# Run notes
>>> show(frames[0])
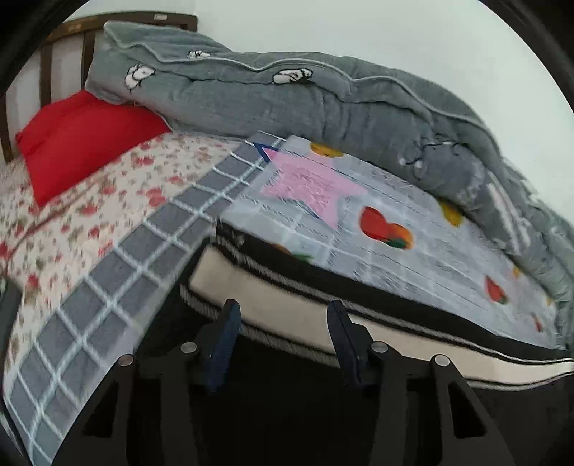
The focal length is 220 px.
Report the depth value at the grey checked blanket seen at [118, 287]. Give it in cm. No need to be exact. 14
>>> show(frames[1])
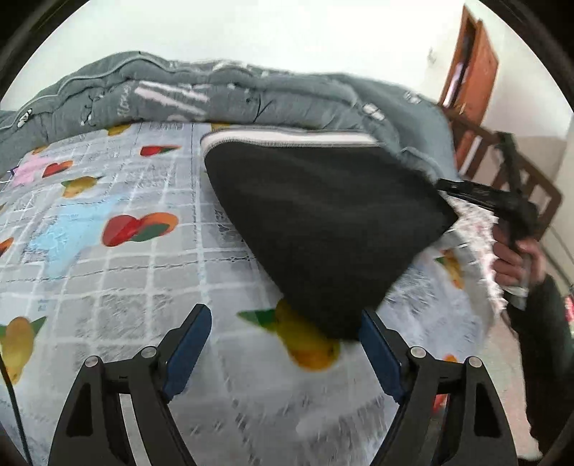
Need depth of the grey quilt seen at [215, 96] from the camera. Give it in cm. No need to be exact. 38
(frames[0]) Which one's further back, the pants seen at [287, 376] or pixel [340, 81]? pixel [340, 81]
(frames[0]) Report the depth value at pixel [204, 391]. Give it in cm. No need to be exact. 6
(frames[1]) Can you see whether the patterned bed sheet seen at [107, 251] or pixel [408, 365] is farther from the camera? patterned bed sheet seen at [107, 251]
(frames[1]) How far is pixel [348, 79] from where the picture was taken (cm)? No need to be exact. 60
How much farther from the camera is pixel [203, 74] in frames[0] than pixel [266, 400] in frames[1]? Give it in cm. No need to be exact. 17
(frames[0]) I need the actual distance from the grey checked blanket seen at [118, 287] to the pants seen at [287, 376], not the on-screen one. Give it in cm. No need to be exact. 14
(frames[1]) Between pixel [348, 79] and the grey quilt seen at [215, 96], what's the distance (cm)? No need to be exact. 52
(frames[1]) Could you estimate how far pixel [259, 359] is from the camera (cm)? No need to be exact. 13
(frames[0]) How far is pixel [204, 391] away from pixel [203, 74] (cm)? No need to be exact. 44
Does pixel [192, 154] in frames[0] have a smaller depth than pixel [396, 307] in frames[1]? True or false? False
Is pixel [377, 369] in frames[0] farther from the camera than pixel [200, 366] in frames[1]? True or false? False
